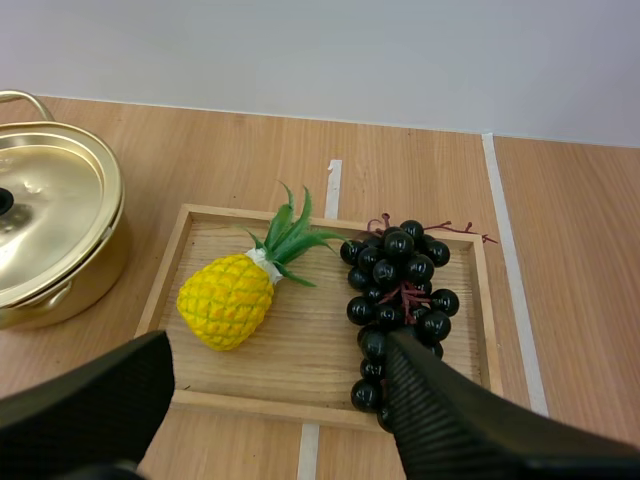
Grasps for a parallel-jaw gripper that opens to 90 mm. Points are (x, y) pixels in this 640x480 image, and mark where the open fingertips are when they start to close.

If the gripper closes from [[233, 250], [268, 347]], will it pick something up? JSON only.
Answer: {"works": true}

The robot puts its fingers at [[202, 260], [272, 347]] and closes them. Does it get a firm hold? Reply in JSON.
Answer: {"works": true}

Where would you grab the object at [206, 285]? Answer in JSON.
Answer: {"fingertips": [[224, 253], [274, 337]]}

